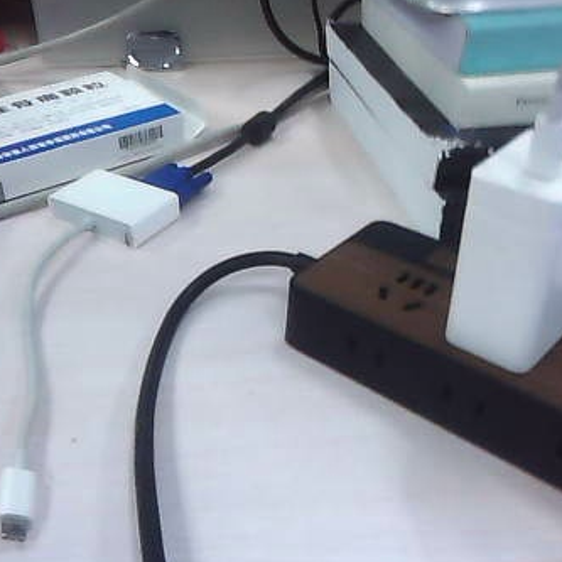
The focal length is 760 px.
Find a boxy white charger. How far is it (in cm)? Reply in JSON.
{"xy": [530, 253], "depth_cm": 24.3}
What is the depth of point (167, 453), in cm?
28.4
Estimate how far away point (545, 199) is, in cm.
23.1
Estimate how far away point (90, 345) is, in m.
0.336
